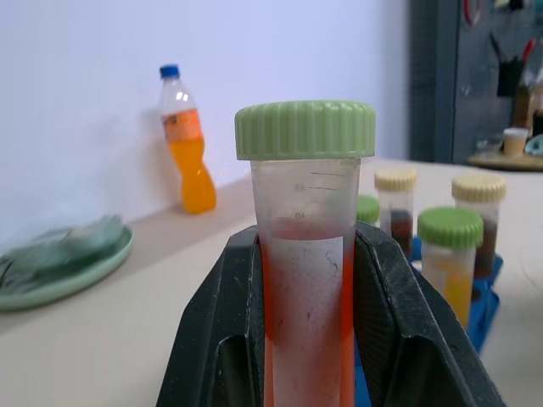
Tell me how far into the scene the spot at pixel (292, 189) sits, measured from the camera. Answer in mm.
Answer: 75 mm
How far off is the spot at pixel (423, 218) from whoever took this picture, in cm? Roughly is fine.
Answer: 20 cm
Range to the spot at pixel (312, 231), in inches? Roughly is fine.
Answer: 3 in
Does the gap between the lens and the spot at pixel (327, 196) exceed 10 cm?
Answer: no
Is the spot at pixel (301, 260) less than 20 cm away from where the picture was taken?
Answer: yes
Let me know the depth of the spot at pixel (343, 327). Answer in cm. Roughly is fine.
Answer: 8 cm
